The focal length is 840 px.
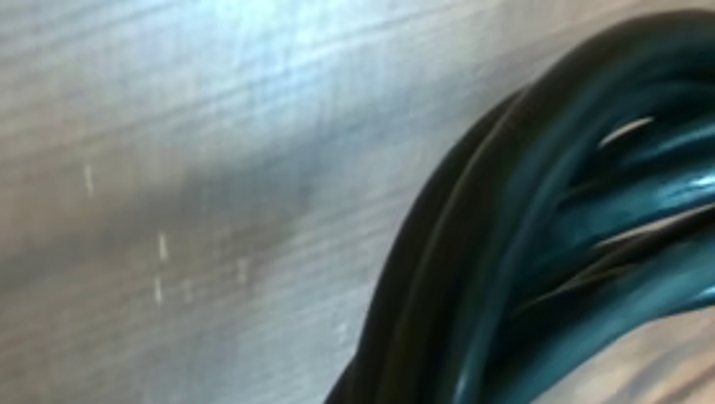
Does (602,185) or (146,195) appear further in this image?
(146,195)

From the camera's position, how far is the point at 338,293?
21.0cm

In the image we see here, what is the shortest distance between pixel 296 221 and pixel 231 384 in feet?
0.142

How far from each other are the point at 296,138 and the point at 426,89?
34 mm

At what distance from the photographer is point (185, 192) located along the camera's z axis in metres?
0.200

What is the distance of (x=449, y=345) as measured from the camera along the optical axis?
0.075 m

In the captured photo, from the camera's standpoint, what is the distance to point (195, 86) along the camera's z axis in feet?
0.652

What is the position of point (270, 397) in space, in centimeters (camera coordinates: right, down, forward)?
(-2.2, 4.9, 20.8)

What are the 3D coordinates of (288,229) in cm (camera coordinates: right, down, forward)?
(-1.7, 0.7, 20.6)

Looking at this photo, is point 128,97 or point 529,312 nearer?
point 529,312

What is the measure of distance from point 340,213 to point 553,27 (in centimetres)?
7.2

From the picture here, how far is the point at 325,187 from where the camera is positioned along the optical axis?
207 millimetres

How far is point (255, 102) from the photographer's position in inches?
7.95

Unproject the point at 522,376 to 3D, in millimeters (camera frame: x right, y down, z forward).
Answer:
(16, 17, 80)

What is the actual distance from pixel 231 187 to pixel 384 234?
0.129 feet

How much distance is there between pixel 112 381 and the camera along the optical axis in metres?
0.199

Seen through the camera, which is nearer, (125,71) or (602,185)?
(602,185)

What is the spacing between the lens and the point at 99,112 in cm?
19.5

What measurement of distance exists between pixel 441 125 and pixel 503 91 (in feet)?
0.060

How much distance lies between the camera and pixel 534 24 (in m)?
0.215

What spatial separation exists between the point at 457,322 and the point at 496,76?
148 millimetres
